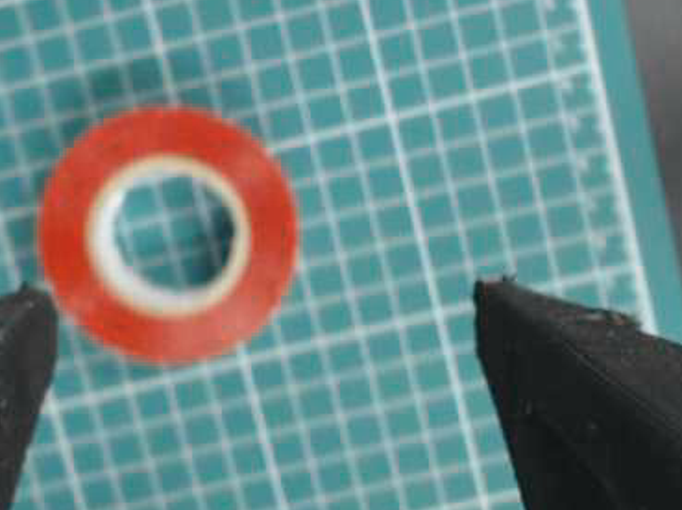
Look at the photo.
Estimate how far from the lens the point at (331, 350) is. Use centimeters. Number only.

28.6

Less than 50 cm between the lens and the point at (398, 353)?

yes

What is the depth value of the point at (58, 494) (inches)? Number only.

11.5

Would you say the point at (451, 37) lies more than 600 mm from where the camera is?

no

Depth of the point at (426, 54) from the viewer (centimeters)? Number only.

27.5

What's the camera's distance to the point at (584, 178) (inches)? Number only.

11.0

